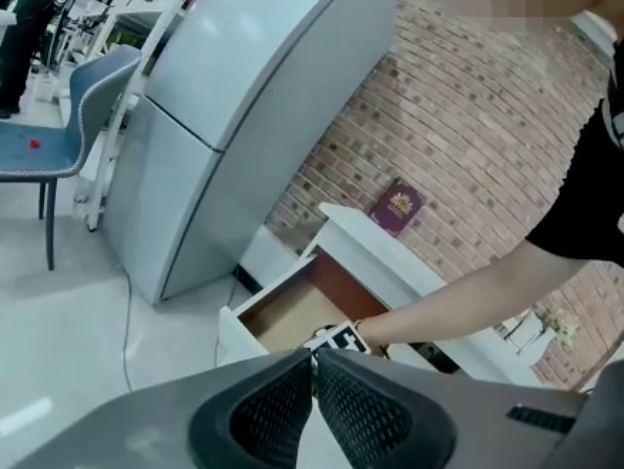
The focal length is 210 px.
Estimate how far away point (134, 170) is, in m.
0.638
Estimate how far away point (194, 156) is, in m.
0.524
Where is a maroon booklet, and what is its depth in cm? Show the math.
Location: (398, 205)
Opposite edges: (382, 195), (411, 218)
Size in pixels = √((411 - 382)² + (218 - 195)²) = 37 px
Actual size ≈ 15.8 cm
Depth = focal length × actual size / size in pixels = 210 × 15.8 / 37 = 89.7 cm
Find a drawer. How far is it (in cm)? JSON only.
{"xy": [315, 294], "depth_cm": 58.0}
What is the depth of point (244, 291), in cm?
115.6
